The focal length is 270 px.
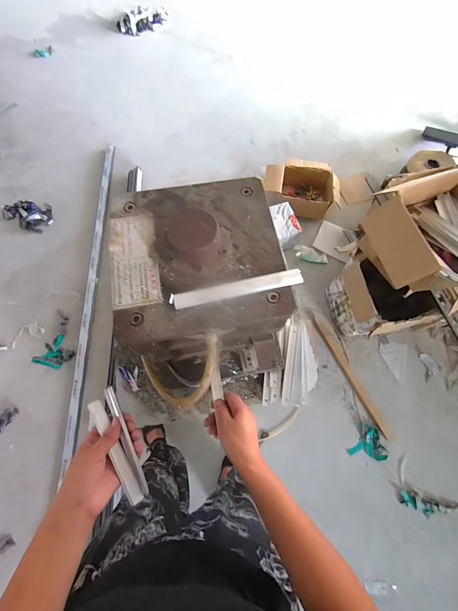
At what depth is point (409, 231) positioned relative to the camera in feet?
3.137

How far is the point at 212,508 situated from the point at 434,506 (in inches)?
49.80

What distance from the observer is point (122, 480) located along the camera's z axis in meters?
0.398

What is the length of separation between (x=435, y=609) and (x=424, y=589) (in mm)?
72

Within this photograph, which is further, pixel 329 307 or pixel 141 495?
pixel 329 307

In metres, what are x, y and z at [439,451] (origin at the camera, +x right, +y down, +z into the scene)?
(1.061, 0.737, 1.377)

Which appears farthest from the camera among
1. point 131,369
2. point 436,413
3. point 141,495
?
point 436,413

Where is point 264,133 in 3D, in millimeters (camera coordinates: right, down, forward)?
(273, -1314, 2083)

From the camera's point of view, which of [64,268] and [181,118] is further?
[181,118]

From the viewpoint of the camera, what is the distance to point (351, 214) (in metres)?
1.685

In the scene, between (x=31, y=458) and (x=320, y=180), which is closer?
(x=31, y=458)

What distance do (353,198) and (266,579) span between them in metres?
2.025

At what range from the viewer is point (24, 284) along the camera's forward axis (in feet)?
5.403

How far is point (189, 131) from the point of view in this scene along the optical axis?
2084 mm

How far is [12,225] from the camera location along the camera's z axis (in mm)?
1675

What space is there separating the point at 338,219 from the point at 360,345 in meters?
0.784

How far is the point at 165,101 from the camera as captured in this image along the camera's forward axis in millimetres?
2158

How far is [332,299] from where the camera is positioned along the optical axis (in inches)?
61.04

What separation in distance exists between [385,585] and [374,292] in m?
1.288

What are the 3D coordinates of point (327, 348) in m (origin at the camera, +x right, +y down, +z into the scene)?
(0.555, 0.240, 1.533)

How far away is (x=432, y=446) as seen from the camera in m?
1.386

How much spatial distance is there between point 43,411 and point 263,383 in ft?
4.309

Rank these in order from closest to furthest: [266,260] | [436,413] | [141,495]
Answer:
[266,260], [141,495], [436,413]
